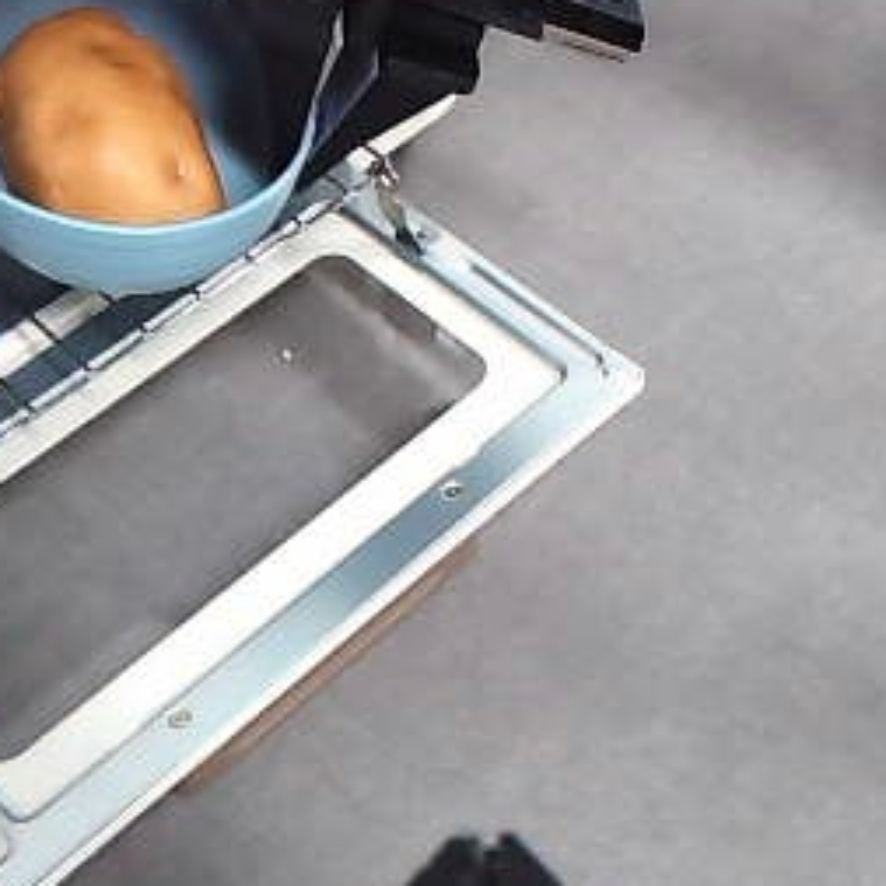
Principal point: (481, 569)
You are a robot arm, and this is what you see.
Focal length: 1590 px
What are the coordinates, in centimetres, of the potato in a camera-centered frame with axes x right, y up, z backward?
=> [-11.7, 14.2, -50.1]
